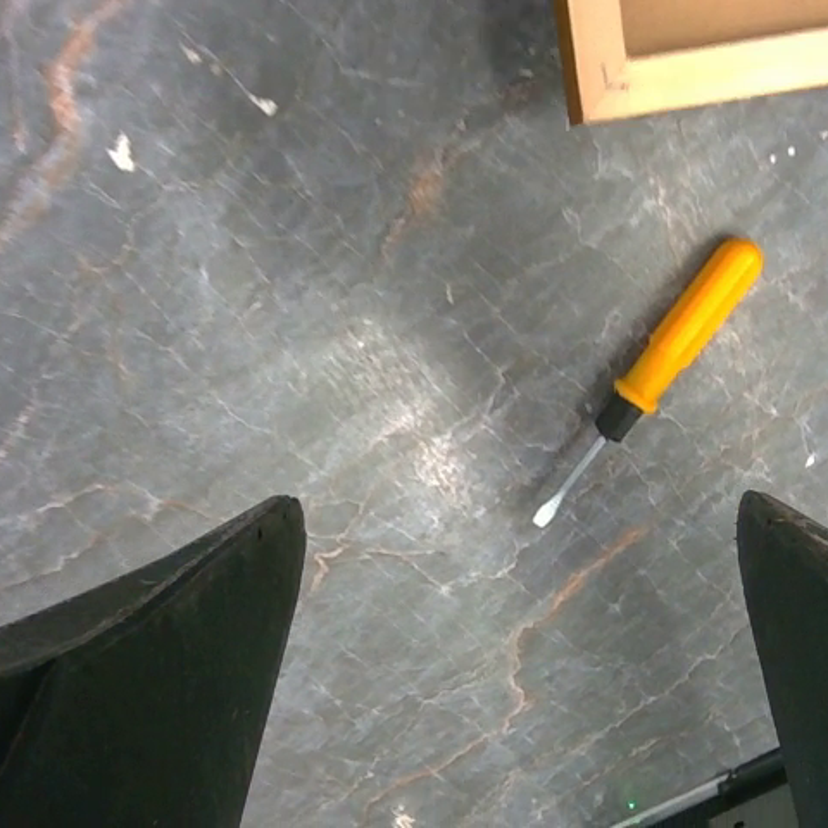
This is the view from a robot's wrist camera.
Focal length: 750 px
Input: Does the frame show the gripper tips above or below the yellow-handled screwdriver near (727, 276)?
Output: below
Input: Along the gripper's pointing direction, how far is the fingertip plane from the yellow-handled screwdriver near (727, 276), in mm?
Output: 132 millimeters
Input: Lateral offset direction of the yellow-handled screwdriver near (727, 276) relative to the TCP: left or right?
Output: right
